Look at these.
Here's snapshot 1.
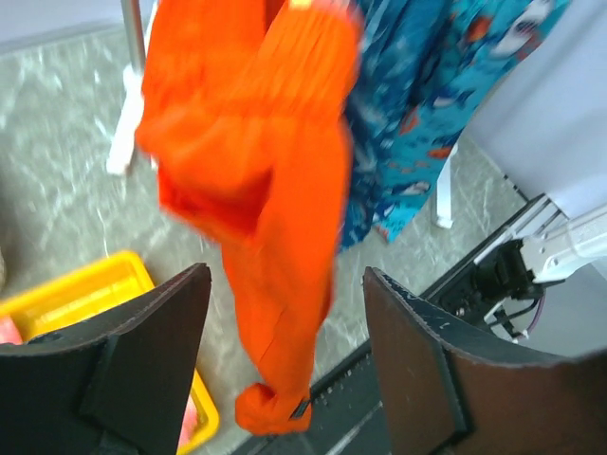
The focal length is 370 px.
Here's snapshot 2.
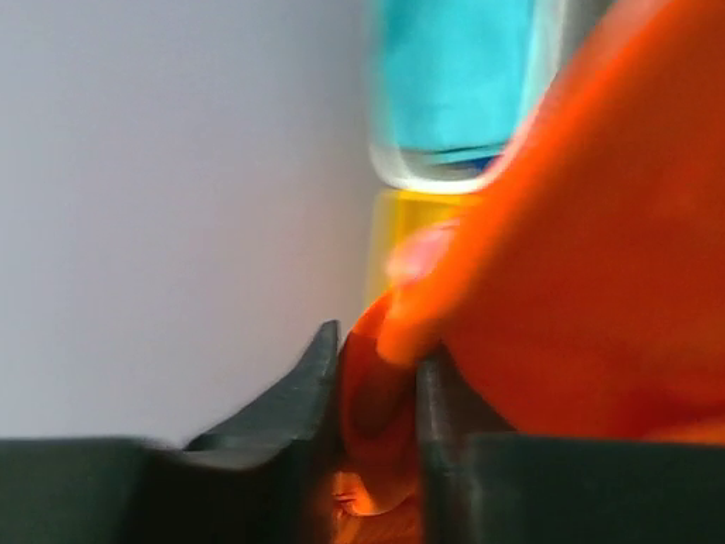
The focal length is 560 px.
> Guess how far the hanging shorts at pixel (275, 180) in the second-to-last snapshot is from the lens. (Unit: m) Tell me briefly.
Close to 0.163m.
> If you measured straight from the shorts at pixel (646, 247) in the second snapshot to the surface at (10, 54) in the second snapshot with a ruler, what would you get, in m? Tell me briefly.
Approximately 0.606m.
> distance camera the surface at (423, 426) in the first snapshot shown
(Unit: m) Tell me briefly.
It's 0.078m away.
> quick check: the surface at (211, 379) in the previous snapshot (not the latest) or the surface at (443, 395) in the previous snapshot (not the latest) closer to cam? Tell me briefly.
The surface at (443, 395) in the previous snapshot (not the latest) is nearer the lens.
